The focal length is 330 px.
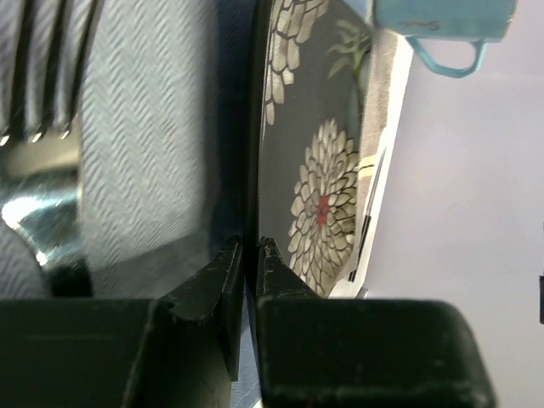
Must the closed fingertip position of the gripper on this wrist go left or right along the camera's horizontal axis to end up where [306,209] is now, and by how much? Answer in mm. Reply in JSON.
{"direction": "right", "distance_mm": 33}

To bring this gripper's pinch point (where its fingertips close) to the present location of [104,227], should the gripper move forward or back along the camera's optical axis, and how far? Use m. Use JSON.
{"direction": "back", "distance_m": 0.048}

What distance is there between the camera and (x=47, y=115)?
0.079 metres

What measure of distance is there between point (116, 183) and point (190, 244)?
5.0 centimetres

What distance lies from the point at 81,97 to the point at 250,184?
0.065 meters

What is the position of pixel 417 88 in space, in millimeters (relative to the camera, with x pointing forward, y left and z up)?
(660, -303, 236)

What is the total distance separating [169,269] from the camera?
0.442 ft

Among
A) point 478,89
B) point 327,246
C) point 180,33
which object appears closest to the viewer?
point 180,33

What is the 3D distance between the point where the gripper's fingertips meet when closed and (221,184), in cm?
3.1

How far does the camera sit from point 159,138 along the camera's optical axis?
0.112m

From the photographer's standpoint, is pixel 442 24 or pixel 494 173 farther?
pixel 494 173

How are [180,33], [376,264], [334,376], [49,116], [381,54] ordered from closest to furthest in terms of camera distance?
[334,376], [49,116], [180,33], [381,54], [376,264]

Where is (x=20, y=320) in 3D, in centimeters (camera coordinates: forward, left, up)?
(3.2, 2.4, -1.1)

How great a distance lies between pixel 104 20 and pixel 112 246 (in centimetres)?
6.5

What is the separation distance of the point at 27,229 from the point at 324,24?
15.6 cm

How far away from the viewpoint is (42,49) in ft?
0.243

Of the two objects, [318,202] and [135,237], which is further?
[318,202]

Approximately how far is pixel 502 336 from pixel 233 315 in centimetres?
84.6

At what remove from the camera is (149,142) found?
0.356 ft

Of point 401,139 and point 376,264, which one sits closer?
point 401,139

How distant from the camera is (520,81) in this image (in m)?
0.587

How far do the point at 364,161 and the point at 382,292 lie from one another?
508 mm

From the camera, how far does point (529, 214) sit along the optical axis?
2.072 feet

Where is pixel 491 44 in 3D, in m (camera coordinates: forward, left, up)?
(0.592, -0.406, 0.292)

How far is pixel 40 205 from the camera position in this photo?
0.271 feet

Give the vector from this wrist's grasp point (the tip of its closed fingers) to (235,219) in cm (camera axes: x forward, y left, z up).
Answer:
(2.1, 1.0, 1.0)

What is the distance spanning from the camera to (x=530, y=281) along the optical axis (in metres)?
0.658
